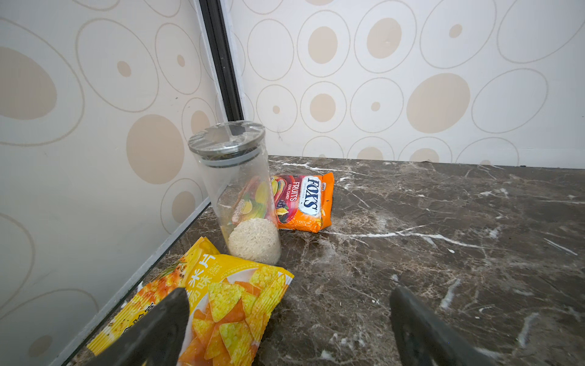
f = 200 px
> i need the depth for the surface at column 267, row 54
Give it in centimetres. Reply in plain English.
The surface at column 267, row 54 lies at roughly 43.5 cm from the camera.
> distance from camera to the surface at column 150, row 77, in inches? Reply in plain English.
The camera sees the surface at column 150, row 77 at a depth of 12.4 in.
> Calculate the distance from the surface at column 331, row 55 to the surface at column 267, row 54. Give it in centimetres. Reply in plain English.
A string stretched from the surface at column 331, row 55 to the surface at column 267, row 54 would measure 13.3 cm.
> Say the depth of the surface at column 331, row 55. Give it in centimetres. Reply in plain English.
From the viewpoint of this photo, the surface at column 331, row 55 is 40.6 cm away.
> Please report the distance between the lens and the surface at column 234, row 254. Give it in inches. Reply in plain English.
The surface at column 234, row 254 appears at a camera distance of 9.0 in.
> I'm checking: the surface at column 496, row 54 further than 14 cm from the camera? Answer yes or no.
Yes.
